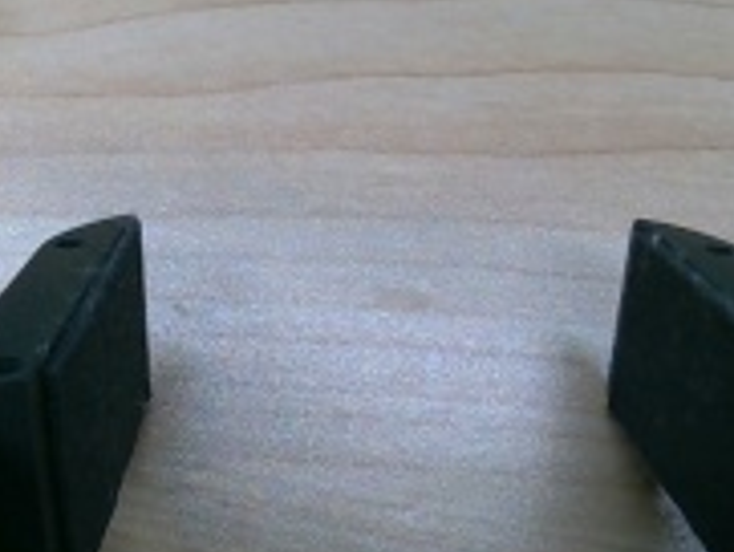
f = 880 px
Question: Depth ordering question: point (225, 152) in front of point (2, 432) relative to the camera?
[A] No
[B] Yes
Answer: A

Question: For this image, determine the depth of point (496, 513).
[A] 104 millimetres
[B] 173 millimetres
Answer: A

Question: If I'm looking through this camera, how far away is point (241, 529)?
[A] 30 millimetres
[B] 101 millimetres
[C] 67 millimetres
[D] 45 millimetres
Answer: B

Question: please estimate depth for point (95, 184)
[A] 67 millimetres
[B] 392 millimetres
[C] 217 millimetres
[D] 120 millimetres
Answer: D

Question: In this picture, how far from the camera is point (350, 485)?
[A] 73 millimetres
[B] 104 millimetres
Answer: B

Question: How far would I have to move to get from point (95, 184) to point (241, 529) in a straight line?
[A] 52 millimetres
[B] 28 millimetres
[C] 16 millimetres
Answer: A

